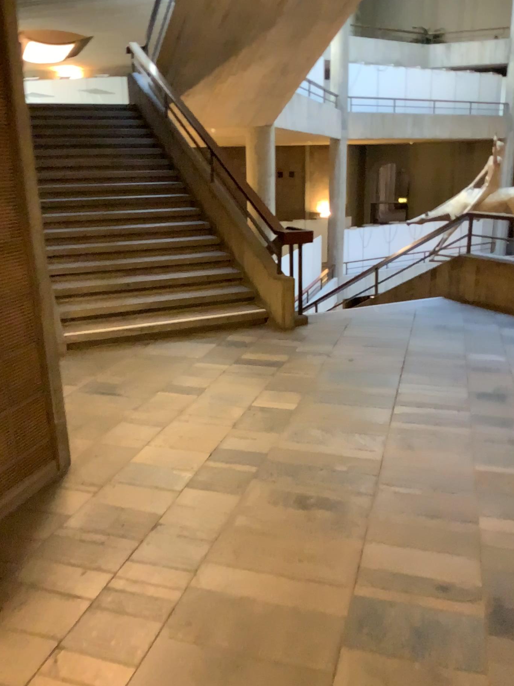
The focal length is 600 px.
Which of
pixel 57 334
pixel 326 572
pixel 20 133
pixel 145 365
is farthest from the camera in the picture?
pixel 145 365

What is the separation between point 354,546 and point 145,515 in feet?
3.10

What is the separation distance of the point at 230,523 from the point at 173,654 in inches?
29.2

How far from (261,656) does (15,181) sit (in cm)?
217

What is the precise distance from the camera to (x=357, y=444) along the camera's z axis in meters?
3.35

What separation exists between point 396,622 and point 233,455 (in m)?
1.40

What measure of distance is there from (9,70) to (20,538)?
2015 mm

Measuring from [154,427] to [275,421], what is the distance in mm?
742

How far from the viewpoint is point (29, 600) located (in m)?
2.22

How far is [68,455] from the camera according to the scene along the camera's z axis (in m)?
3.25

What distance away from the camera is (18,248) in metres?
2.74

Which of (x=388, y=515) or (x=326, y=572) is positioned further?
(x=388, y=515)

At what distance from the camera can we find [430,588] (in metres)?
2.21

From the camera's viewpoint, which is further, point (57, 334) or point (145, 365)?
point (145, 365)

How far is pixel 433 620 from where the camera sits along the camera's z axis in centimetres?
206

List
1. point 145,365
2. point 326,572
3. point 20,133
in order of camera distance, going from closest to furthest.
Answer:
point 326,572
point 20,133
point 145,365

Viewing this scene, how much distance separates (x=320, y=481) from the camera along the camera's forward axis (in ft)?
9.78

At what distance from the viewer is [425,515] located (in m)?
2.66

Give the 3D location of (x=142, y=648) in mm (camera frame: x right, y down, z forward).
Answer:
(-377, 1003, 1981)

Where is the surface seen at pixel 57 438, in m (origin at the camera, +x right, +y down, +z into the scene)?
(-1.03, 0.49, 3.08)

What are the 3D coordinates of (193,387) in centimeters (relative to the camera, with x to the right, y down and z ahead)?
(-45, 32, 427)

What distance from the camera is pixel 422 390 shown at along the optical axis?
4054 mm
